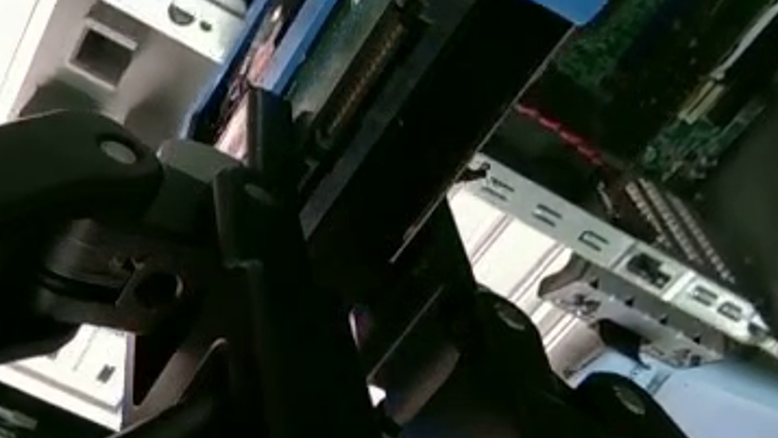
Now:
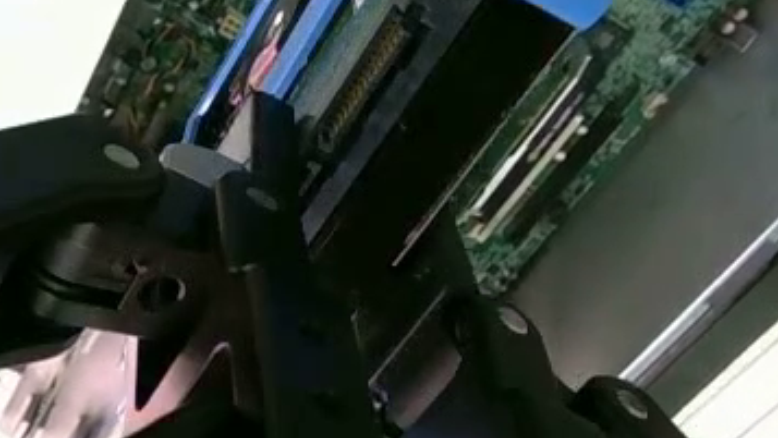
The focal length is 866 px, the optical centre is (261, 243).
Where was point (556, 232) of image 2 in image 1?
[764, 115]
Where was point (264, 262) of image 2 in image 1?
on the gripper
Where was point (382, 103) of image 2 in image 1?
moved
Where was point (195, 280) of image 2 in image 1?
moved
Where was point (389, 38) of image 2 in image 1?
moved
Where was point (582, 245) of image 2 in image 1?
out of view
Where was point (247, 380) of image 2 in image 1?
on the gripper
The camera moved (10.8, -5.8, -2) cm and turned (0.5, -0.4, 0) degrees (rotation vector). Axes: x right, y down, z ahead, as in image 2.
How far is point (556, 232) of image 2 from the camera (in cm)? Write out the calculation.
Match in image 1: (764, 115)
Lens distortion: small
With the camera's turn undone = (764, 115) rotated by (-0.5, 0.4, 0) degrees = (771, 122)
Disparity in x = 771 − 556 = 215 px
Pixels from centre = 771 − 261 = 510 px
Depth = (focal length × move right − pixels from centre × move ahead) / disparity = (866 × 10.8 − 510 × (-2)) / 215 = (9352.8 − (-1020)) / 215 = 10372.8 / 215 = 48.2 cm
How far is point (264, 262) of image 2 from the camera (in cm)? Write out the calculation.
Match in image 1: it moves with the camera, so can't triangulate
Estimated depth ≈ 10.0 cm
